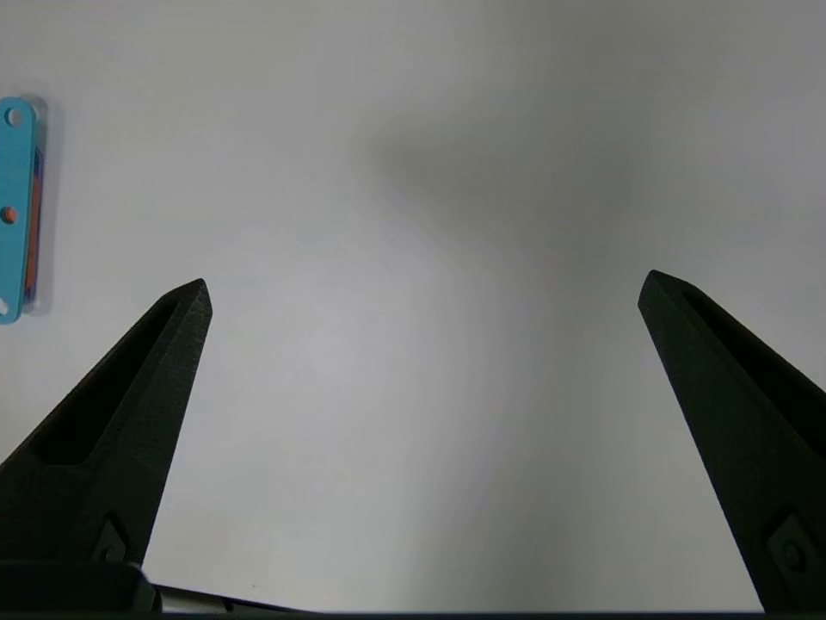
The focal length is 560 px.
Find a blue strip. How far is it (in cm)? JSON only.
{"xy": [13, 139], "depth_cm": 28.5}
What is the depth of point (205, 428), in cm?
32.1
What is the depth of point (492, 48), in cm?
27.7
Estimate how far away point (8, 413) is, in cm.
32.7
